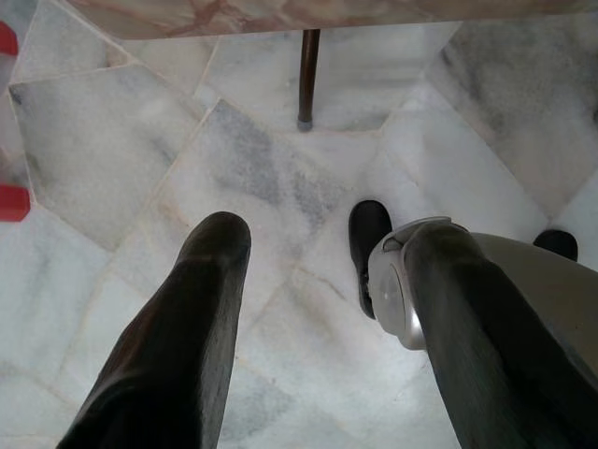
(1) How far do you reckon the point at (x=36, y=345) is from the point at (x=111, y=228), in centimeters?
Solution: 26.8 centimeters
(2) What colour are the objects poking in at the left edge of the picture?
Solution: Bright red
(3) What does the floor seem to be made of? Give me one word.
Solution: Marble
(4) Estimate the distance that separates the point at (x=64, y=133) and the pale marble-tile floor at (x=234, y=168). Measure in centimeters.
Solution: 31.1 centimeters
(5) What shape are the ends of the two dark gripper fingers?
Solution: The tips of the fingers are rounded.
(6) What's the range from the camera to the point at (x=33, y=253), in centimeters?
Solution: 68.5 centimeters
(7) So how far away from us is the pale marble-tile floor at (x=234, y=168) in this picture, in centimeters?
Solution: 64.2 centimeters
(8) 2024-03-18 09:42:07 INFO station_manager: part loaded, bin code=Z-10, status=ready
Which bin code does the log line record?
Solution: The log line records the bin code Z-10.
